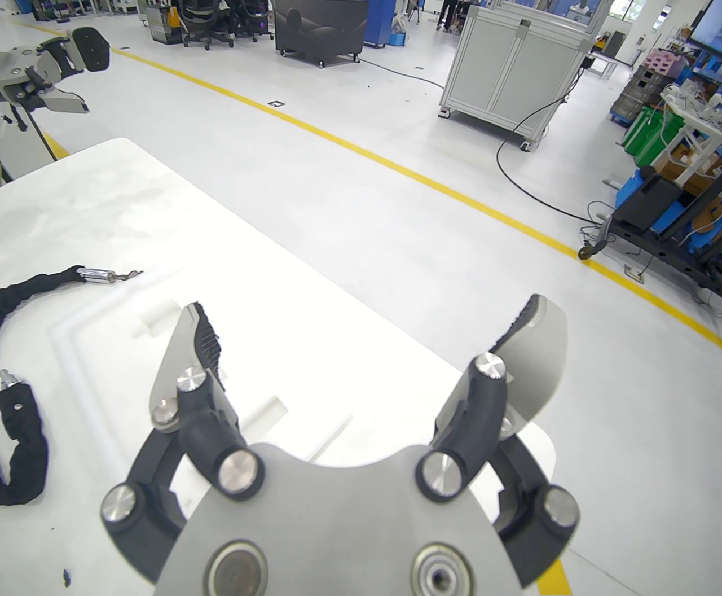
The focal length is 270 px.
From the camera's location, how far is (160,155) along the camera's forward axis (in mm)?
1628

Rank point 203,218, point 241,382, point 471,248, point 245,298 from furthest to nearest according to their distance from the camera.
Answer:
point 471,248
point 203,218
point 245,298
point 241,382

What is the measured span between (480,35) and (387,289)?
2.394 meters

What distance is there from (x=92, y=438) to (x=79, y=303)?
0.625 feet

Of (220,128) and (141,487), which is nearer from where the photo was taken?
(141,487)

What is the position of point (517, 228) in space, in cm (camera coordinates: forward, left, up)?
(162.5, -102.8, 38.1)

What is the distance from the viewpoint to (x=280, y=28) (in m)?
2.945

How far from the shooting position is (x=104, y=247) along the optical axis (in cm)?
40.9

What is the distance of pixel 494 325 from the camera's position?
1158mm

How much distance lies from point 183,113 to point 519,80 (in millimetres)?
2724

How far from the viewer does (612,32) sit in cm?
417.7

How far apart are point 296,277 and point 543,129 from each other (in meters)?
2.975

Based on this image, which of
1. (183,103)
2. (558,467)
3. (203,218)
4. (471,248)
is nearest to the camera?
(203,218)

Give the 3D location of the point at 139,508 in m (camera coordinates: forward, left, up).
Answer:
(0.060, 0.051, -0.053)

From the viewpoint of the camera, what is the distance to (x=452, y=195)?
5.730 feet

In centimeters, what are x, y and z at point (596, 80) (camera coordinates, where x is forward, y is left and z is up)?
(492.4, -507.3, 434.7)

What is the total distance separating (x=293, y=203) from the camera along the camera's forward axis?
1.488 m

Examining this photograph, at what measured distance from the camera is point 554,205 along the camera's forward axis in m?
1.871

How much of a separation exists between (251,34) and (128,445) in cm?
499.8

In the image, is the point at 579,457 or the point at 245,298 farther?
the point at 579,457

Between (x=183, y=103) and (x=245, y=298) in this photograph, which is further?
(x=183, y=103)

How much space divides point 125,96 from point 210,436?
3.237 metres

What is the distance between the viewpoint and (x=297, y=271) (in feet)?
1.375
